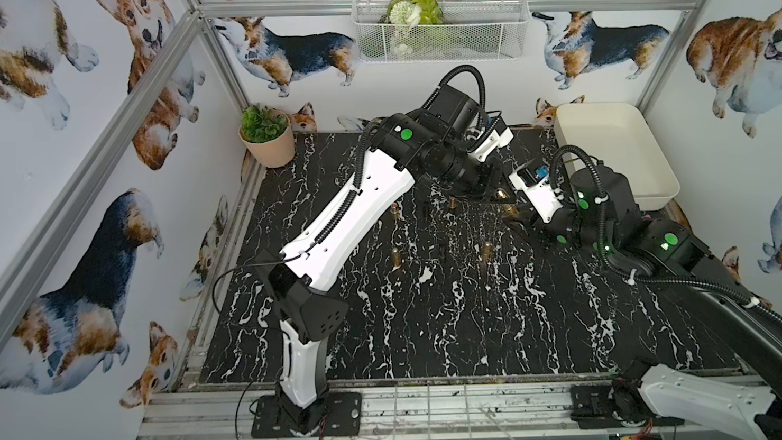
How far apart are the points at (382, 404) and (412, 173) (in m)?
0.528
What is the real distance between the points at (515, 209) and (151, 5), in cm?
82.5
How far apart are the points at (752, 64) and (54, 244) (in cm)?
127.0
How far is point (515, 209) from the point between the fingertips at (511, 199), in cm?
1.9
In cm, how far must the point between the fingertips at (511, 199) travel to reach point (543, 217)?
8.8
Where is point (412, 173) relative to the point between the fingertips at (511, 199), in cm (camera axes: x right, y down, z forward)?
-16.2, -4.9, -17.3
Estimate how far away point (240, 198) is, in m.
1.140
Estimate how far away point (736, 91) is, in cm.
87.3
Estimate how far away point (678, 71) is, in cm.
106.7
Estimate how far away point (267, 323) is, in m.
0.869
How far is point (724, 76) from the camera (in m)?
0.903
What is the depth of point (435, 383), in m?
0.807
